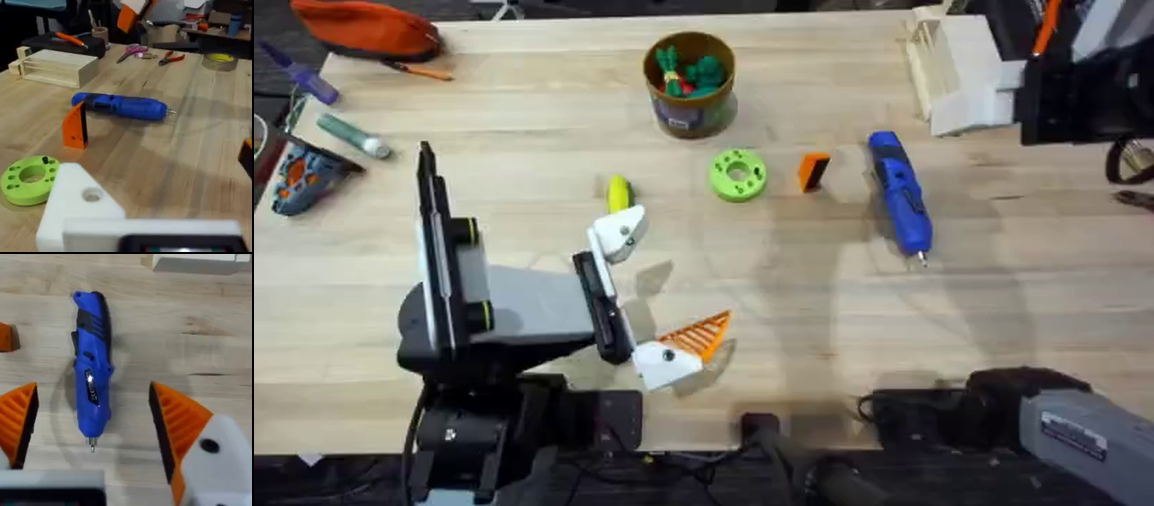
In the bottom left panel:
The screwdriver at (91, 369): how wide? Use inches.

It's about 2.1 in across.

How much does the screwdriver at (91, 369) measure along its longest side? Use inches.

I'd say 7.8 in.

